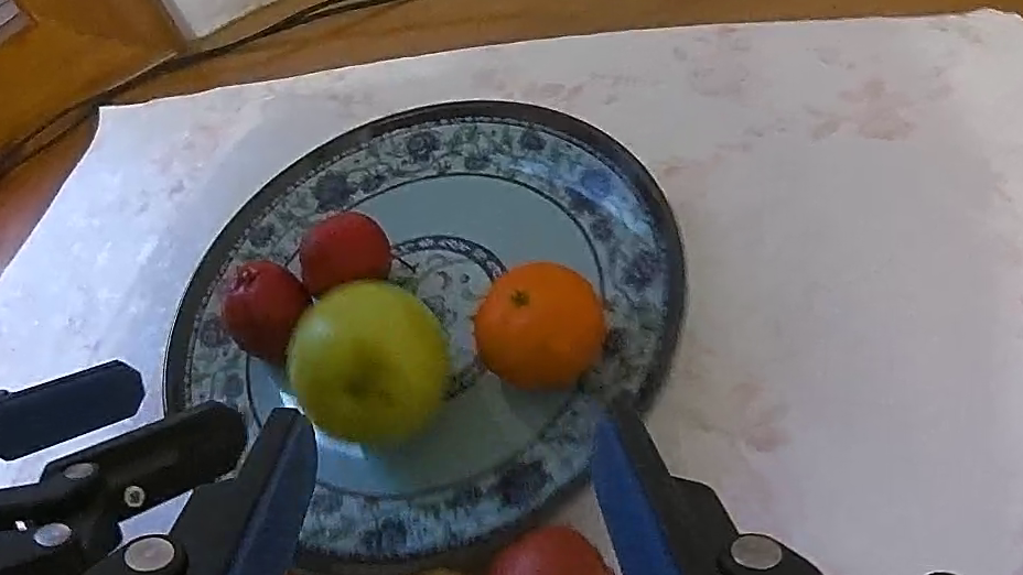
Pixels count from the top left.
Q1. If the green apple seen at (367, 361) had to go to where the blue patterned plate seen at (477, 187) is, what would the move be in the camera's left/right, up/down and forward/back directions? [mm] No need to be exact.
A1. 30 millimeters right, then 51 millimeters up, then 78 millimeters forward

Q2. Would the robot find the green apple narrow enough for its fingers, which open to 30 millimeters?
A2. nope

